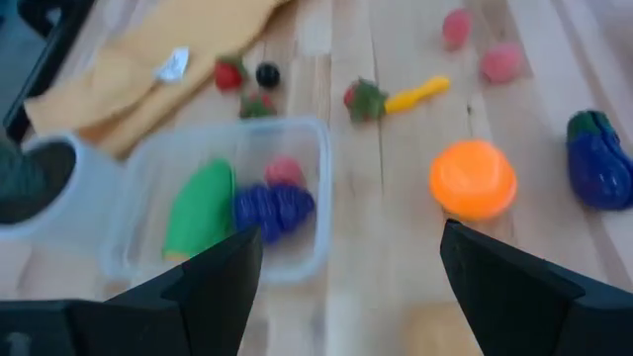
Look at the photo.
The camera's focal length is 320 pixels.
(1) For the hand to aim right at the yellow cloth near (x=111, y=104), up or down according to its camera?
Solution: up
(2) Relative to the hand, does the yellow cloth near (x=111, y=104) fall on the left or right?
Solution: left
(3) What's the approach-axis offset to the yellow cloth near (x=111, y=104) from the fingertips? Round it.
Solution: about 27 centimetres
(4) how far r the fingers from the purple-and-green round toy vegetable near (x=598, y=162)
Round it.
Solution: about 19 centimetres
